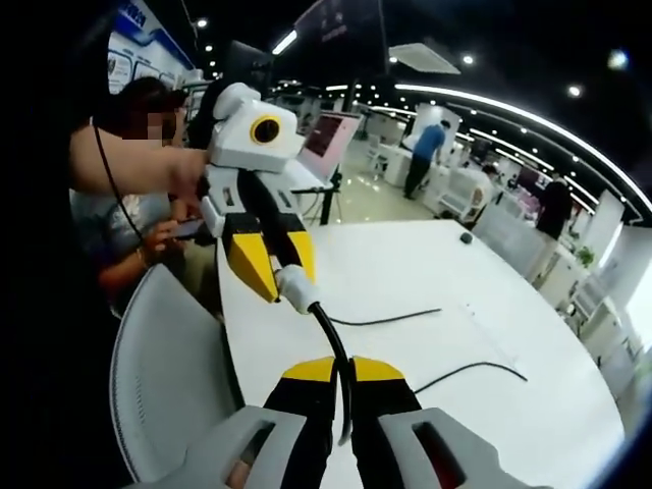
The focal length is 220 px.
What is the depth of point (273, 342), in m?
0.358
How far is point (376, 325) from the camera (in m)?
0.437
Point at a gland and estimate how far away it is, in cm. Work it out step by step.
Pixel: (290, 285)
Edges: (285, 297), (310, 279)
Span in the image = √((310 − 285)² + (297 − 279)²) = 31 px
True span ≈ 1.8 cm
Depth = focal length × true span / span in the image = 220 × 1.8 / 31 = 12.8 cm
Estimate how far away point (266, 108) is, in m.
0.140
